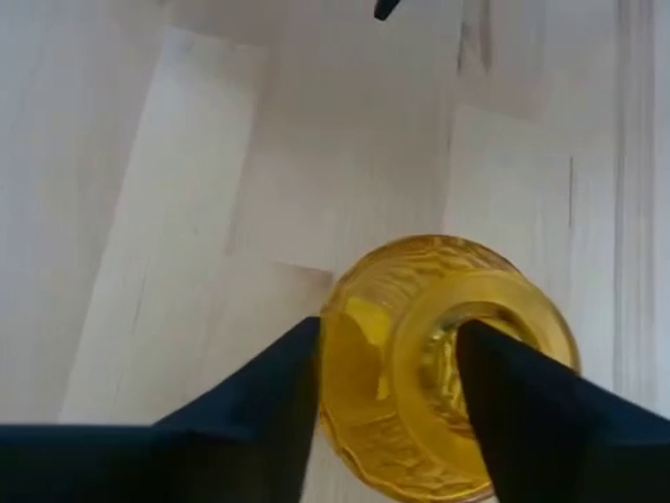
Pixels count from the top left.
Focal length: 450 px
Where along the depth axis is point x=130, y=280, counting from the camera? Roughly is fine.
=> 182 millimeters
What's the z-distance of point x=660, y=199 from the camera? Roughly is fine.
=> 236 millimeters
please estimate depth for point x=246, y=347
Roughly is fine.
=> 184 millimeters
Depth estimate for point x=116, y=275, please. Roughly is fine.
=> 181 millimeters
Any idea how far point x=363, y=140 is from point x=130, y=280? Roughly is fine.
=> 118 millimeters
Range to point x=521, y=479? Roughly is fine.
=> 74 millimeters
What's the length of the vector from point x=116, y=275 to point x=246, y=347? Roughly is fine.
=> 59 millimeters
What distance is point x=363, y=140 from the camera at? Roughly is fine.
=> 211 millimeters
